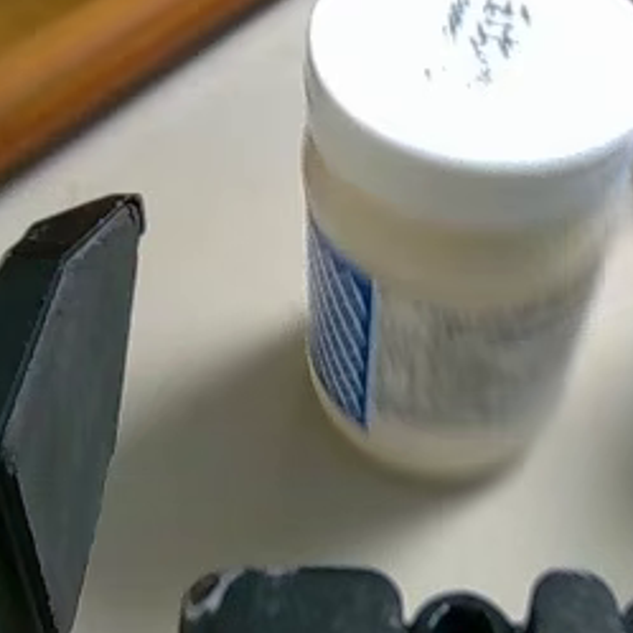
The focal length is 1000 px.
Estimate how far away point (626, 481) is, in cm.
18.4
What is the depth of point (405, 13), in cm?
16.3
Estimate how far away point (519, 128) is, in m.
0.146
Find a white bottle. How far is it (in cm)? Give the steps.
Pixel: (481, 77)
Endpoints: (308, 208), (624, 208)
Span in pixels = 624 - 308 = 316 px
Actual span ≈ 5.1 cm
Distance = focal length * actual span / span in pixels = 1000 * 5.1 / 316 = 16.1 cm
